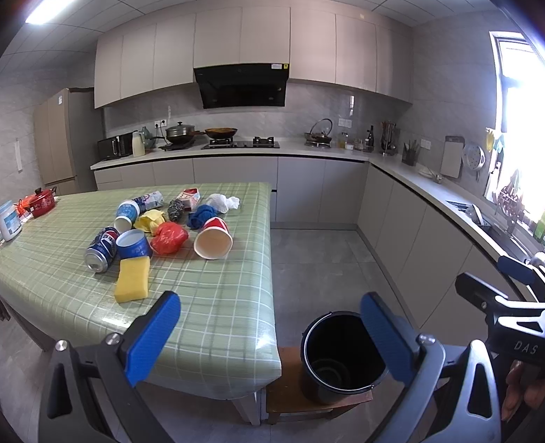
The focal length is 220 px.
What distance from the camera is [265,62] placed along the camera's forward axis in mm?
1528

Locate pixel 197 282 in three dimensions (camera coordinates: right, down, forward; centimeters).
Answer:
(-13.0, 10.5, 34.4)

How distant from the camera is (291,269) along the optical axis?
163.6 cm

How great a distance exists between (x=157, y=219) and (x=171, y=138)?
5.795 ft

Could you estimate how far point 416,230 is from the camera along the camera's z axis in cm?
114.7

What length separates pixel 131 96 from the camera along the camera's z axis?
1.59 m

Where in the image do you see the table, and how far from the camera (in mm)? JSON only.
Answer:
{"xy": [211, 308], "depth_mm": 297}

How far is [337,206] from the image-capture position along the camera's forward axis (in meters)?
2.03

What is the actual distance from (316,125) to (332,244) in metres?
1.23

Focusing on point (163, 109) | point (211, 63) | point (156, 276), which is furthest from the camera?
point (163, 109)

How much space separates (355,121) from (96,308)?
8.418ft

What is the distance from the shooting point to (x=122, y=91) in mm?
1515

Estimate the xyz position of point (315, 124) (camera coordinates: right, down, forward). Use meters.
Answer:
(0.461, -1.054, 2.116)

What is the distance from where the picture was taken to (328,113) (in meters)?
2.07

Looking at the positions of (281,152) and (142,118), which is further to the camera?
(142,118)

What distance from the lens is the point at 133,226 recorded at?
1.584 feet

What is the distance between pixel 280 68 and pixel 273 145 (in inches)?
29.88

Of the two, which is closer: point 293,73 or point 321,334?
point 321,334
